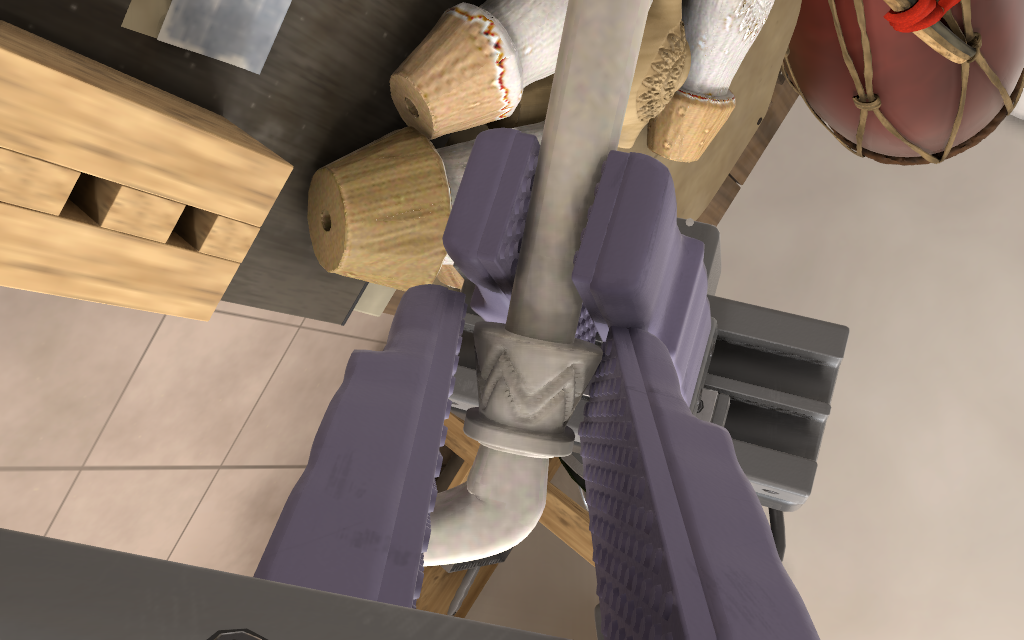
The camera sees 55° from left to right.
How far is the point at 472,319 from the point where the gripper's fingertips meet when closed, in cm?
9.5

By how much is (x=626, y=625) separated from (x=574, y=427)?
0.468ft

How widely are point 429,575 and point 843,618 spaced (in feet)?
2.808

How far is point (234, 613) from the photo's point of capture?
0.069 m

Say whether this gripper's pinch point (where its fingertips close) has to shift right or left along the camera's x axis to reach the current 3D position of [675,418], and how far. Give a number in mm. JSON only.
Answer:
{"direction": "right", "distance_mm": 22}

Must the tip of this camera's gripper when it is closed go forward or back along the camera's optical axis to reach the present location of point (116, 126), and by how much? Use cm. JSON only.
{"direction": "forward", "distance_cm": 16.3}

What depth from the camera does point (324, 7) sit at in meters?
0.461

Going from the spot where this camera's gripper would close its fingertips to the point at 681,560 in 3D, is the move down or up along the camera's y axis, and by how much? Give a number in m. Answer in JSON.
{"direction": "down", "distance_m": 0.018}

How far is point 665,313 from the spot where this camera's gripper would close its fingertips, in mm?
30

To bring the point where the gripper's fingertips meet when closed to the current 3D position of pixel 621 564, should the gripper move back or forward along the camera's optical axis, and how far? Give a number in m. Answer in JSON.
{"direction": "back", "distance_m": 0.057}

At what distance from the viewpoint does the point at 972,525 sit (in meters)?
1.931

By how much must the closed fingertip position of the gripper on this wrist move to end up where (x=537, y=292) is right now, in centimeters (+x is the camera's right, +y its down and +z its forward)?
(0.2, -1.3, -1.5)

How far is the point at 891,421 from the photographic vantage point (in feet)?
6.635

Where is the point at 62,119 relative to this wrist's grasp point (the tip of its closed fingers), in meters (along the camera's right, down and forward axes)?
(-0.154, -0.076, 0.146)

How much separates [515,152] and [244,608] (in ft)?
0.370

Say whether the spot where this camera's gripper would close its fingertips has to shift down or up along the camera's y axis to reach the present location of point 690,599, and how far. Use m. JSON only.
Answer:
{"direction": "down", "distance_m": 0.021}

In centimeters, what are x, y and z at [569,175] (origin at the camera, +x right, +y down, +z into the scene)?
(1.0, -2.5, 16.7)

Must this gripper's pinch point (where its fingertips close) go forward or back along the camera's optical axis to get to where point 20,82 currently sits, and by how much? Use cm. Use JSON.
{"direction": "forward", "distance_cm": 12.8}

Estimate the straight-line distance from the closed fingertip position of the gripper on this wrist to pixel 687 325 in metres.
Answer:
0.041

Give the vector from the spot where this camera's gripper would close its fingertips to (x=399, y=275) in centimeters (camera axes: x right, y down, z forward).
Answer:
(-6.1, -3.2, 32.8)
